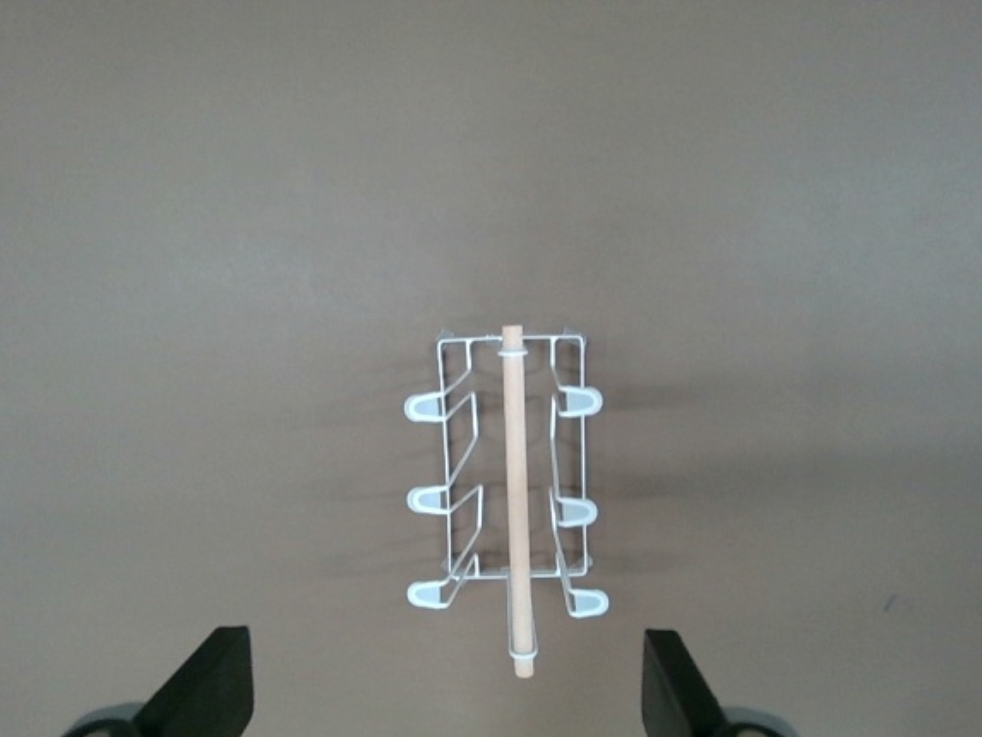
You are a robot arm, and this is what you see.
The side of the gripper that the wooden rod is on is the right.
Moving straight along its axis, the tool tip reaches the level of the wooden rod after 11.1 in.
